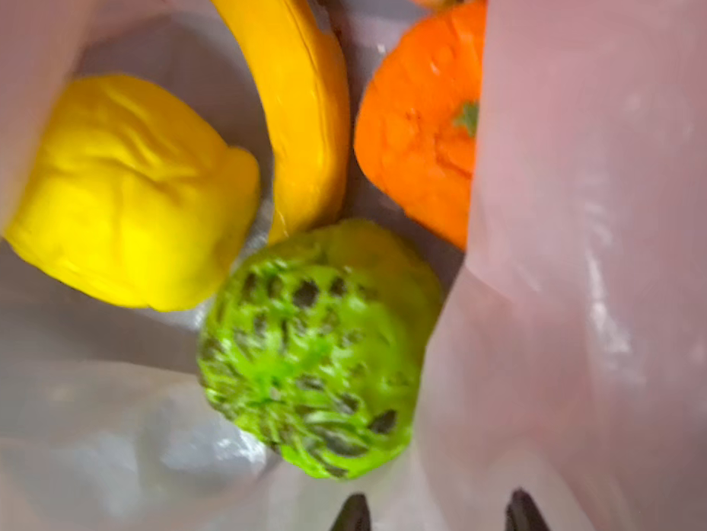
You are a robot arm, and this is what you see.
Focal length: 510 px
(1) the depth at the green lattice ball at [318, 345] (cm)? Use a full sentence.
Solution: The camera is separated from the green lattice ball at [318, 345] by 12.7 cm.
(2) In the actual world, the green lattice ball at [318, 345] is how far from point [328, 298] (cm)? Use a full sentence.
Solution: The distance from the green lattice ball at [318, 345] to point [328, 298] is 1.1 cm.
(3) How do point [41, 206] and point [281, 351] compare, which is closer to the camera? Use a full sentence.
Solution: Of point [41, 206] and point [281, 351], nearest the camera position is point [281, 351].
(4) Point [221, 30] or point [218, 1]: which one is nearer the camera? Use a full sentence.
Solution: Measured from the camera, the closer of point [221, 30] and point [218, 1] is point [218, 1].
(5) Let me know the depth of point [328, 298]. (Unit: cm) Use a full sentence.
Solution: Point [328, 298] has a depth from the camera of 12.8 cm.
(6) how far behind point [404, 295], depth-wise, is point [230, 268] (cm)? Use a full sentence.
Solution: Seen from the camera, point [230, 268] lies further off than point [404, 295] by about 4.4 cm.
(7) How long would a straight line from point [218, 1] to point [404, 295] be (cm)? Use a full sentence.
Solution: The straight-line distance between point [218, 1] and point [404, 295] is 10.7 cm.
